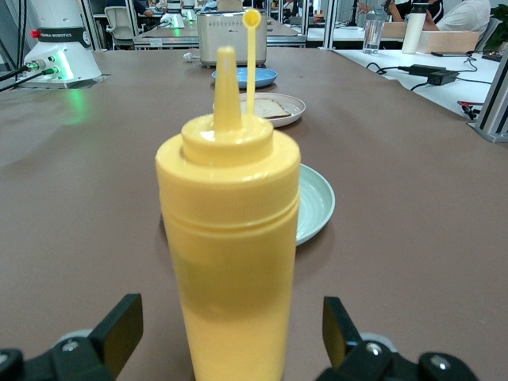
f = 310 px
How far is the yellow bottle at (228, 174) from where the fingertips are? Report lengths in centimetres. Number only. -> 8.2
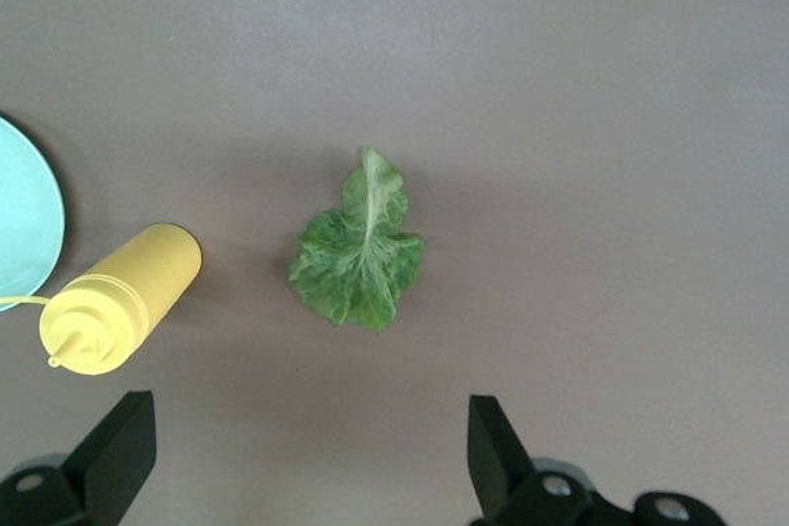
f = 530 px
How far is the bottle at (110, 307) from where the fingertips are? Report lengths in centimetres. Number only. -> 23.2
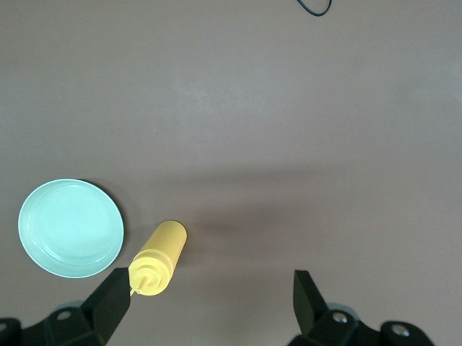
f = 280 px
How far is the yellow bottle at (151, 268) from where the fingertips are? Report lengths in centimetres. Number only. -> 26.0
